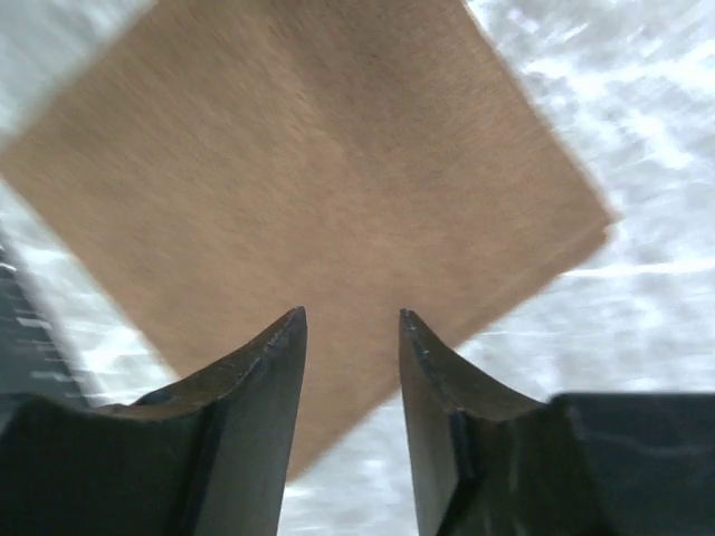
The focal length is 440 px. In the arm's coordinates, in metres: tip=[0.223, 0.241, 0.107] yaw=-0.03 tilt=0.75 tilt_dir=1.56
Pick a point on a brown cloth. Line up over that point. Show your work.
Brown cloth: pixel (343, 159)
Spot straight below the gripper: (360, 278)
Error right in the picture ≈ -0.008 m
Error up in the picture ≈ 0.064 m
Picture right, in the arm's axes = (cos(yaw), sin(yaw)) = (cos(-0.03), sin(-0.03)) = (1.000, -0.030)
Picture up, in the arm's axes = (-sin(yaw), cos(yaw)) = (0.030, 1.000)
Move = error right * picture right + error up * picture up = -0.008 * (1.000, -0.030) + 0.064 * (0.030, 1.000) = (-0.006, 0.064) m
New position = tip + move = (0.223, 0.241) + (-0.006, 0.064) = (0.217, 0.305) m
Distance to move = sqrt((-0.006)^2 + 0.064^2) = 0.064 m
Lined up before moving (within 0.02 m)? 0.064 >= 0.02, so no
